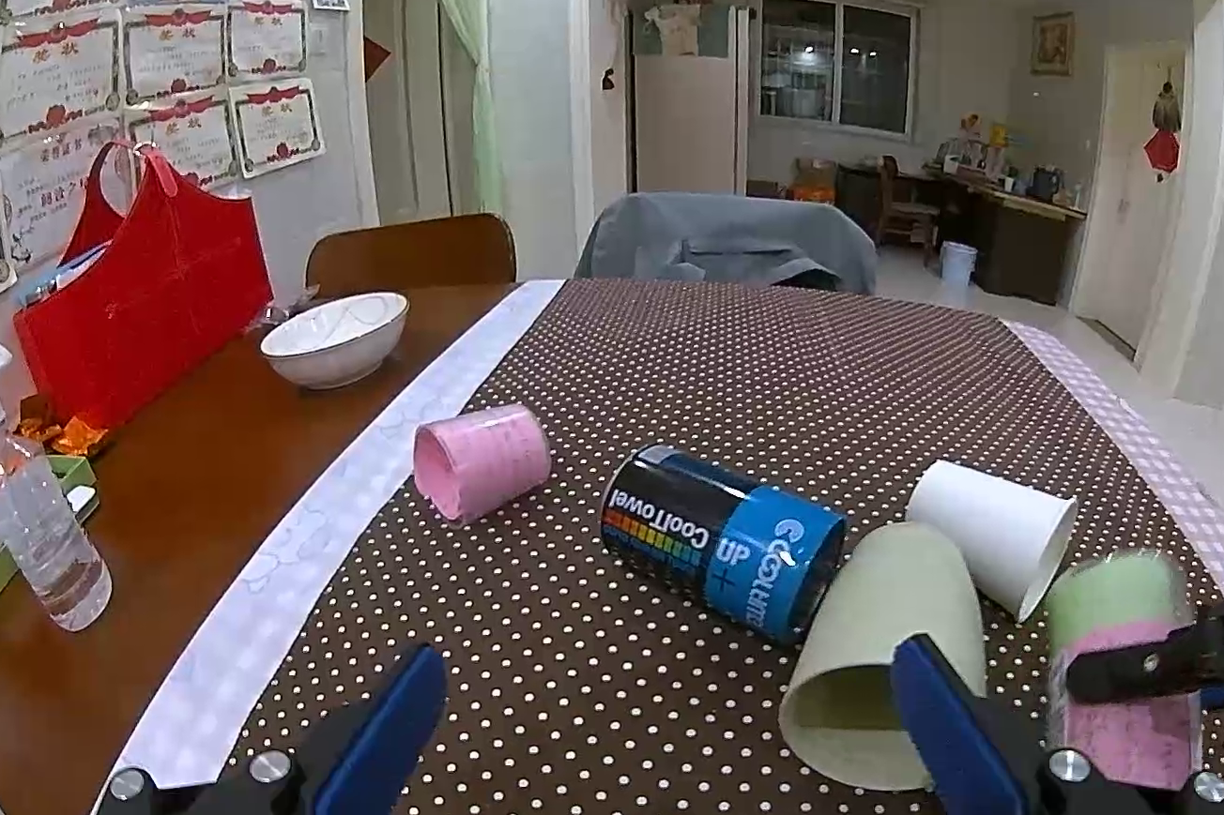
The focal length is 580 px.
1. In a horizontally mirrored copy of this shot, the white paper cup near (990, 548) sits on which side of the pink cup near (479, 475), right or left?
left
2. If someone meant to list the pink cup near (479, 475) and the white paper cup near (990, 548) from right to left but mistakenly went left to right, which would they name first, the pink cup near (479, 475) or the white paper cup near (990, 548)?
the pink cup
